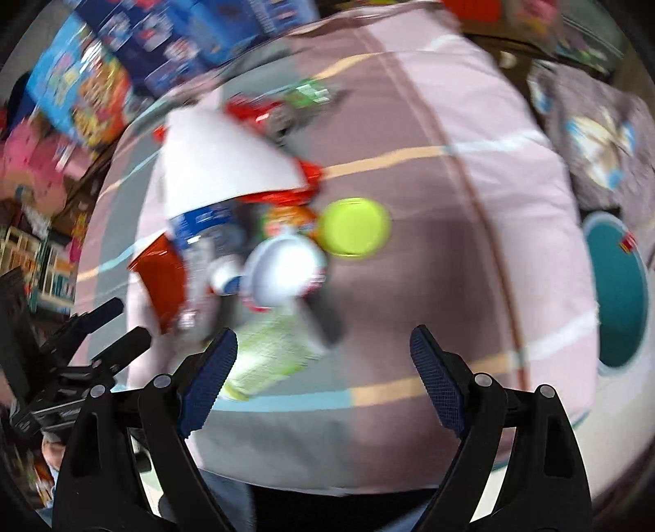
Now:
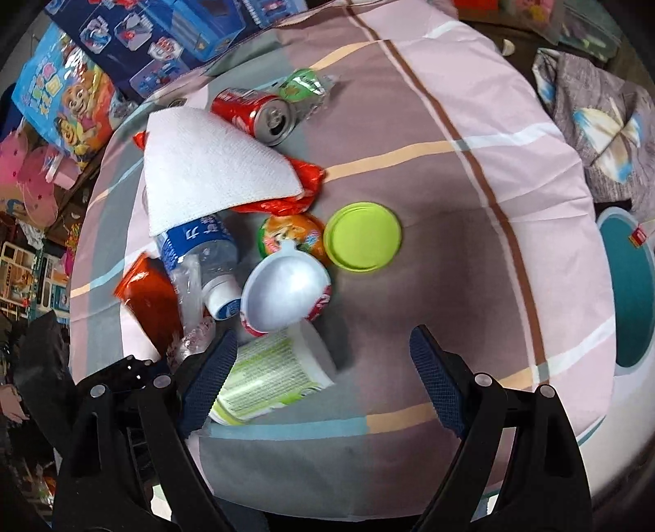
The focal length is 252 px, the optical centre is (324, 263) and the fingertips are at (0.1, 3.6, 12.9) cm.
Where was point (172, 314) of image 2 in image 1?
[181, 288]
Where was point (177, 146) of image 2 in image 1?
[192, 142]
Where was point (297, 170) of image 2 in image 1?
[300, 168]
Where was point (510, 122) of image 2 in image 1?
[496, 129]
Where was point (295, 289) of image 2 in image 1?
[293, 269]
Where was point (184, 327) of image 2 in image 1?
[191, 299]
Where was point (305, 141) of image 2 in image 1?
[308, 142]
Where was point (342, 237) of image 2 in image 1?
[337, 227]
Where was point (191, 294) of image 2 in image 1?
[201, 269]
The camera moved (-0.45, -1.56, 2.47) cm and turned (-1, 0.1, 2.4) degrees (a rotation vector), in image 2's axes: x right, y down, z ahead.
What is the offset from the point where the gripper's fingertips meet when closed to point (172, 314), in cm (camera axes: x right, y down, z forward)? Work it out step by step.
Same point in image 1: (181, 288)
Lens distortion: too large to triangulate
Depth by eye ~ 18.7 cm
Right of the camera ~ -13.2 cm
Down from the camera ~ 4.4 cm
From the fingertips = (right, down, depth) - fingertips = (-13.2, 4.4, 18.7) - (0.1, 3.6, 12.9) = (-13.3, 0.8, 5.8) cm
Would closing now pinch that exact spot? no
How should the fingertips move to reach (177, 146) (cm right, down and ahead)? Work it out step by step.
Same point in image 1: (192, 142)
Lens distortion: too large to triangulate
Depth by eye ~ 17.0 cm
Right of the camera ~ -12.3 cm
Down from the camera ~ -9.9 cm
From the fingertips = (right, down, depth) - fingertips = (-12.3, -9.9, 17.0) - (0.1, 3.6, 12.9) = (-12.4, -13.5, 4.1) cm
Would closing now pinch that exact spot? no
